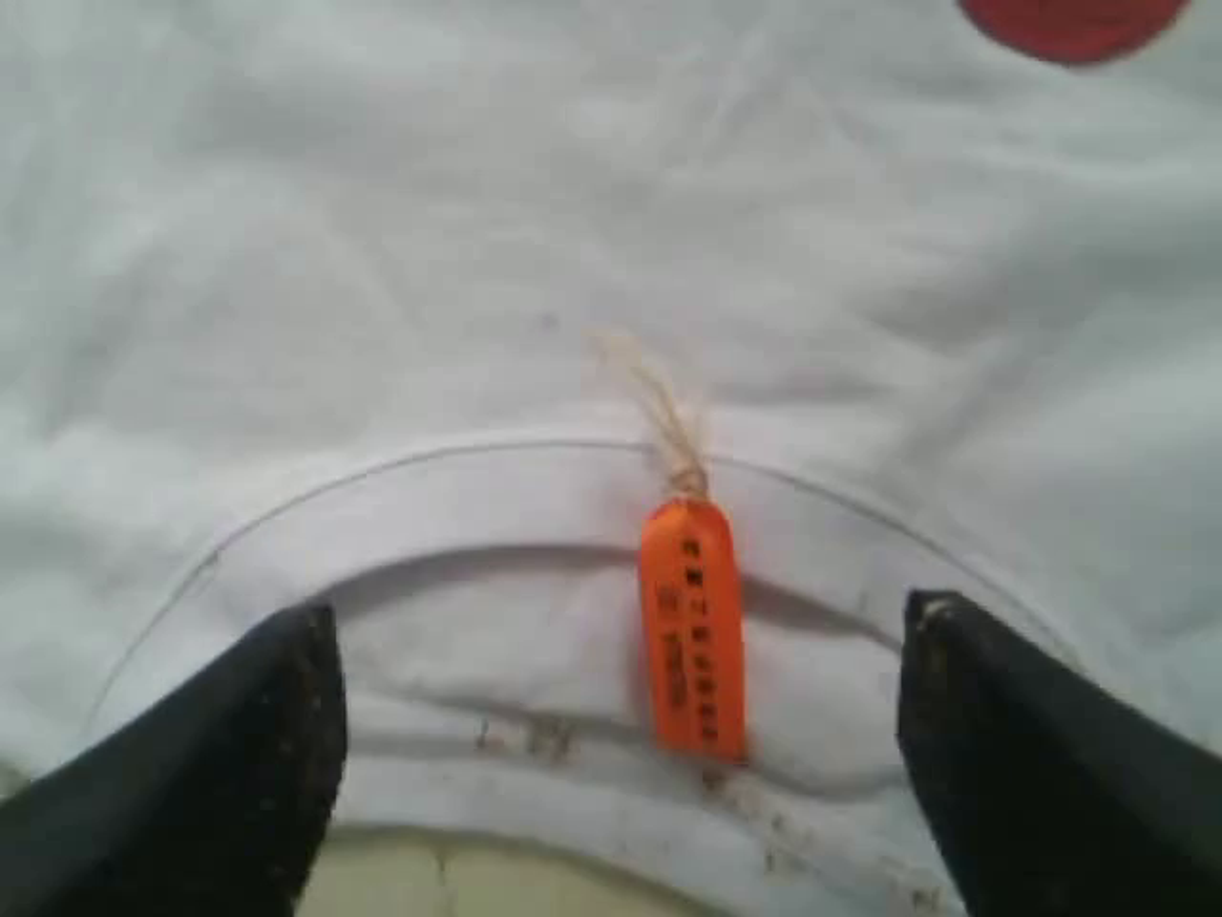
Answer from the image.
- distance the T-shirt at pixel (319,243) to the small orange tag at pixel (690,572): 9 centimetres
- the small orange tag length estimate: 4 centimetres
- the T-shirt camera distance: 17 centimetres
